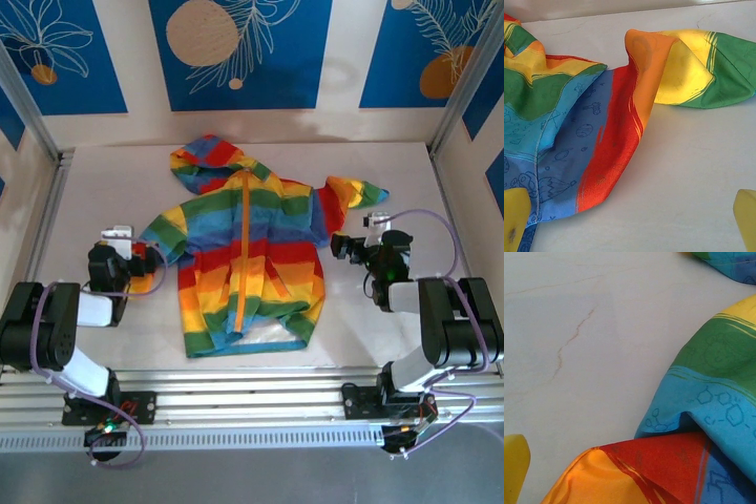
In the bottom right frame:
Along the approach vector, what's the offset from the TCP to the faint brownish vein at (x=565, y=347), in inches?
5.4 in
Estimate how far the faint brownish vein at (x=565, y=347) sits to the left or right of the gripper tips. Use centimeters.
7.7 cm left
